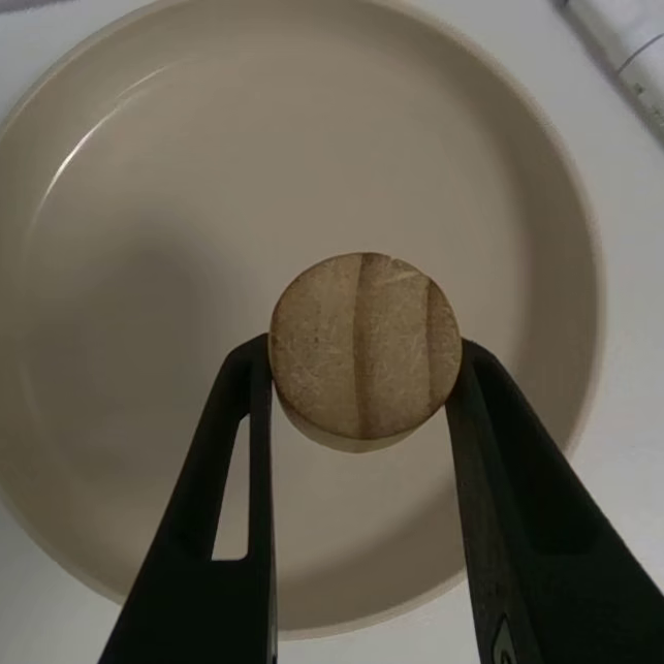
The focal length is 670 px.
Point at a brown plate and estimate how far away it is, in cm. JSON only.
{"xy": [87, 208], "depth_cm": 24.5}
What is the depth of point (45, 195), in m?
0.24
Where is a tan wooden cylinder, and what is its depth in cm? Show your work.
Position in the image: (366, 346)
Endpoints: (347, 254), (384, 447)
Span in the image = √((384 - 347)² + (447 - 254)²) = 197 px
Real span ≈ 3.2 cm
Depth = focal length × real span / span in the image = 670 × 3.2 / 197 = 10.9 cm
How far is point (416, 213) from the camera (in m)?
0.24
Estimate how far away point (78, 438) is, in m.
0.24
